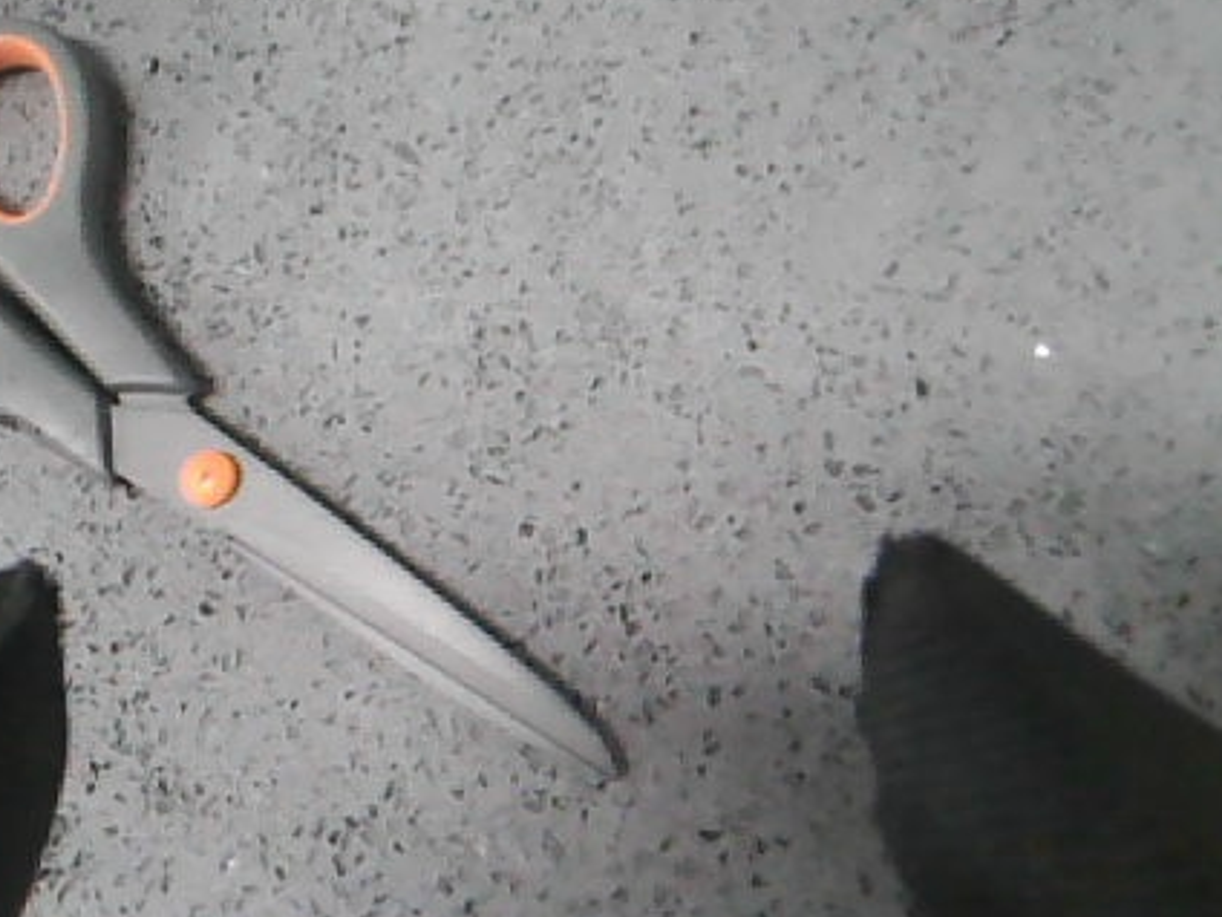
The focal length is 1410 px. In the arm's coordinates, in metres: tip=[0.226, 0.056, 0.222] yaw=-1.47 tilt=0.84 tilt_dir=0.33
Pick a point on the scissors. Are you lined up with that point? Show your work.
Scissors: at (56, 347)
Going straight down, the gripper lands at: (662, 790)
Error right in the image ~ -0.102 m
Error up in the image ~ 0.080 m
Image right, in the arm's axes = (cos(yaw), sin(yaw)) = (cos(-1.47), sin(-1.47)) = (0.101, -0.995)
Image up, in the arm's axes = (-sin(yaw), cos(yaw)) = (0.995, 0.101)
Move = error right * image right + error up * image up = -0.102 * (0.101, -0.995) + 0.080 * (0.995, 0.101) = (0.069, 0.110) m
Target = tip + move = (0.226, 0.056) + (0.069, 0.110) = (0.295, 0.166) m
Length of the move = sqrt(0.069**2 + 0.110**2) = 0.130 m
Lined up (within 0.02 m)? 0.130 >= 0.02, so no
